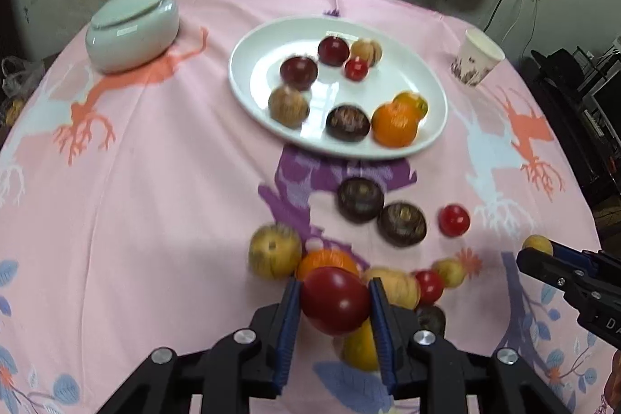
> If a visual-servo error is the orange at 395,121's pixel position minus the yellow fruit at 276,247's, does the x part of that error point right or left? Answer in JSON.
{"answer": "right"}
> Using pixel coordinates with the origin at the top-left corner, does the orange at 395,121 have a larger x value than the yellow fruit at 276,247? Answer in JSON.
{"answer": "yes"}
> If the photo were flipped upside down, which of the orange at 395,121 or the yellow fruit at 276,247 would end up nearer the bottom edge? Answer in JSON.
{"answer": "the orange"}
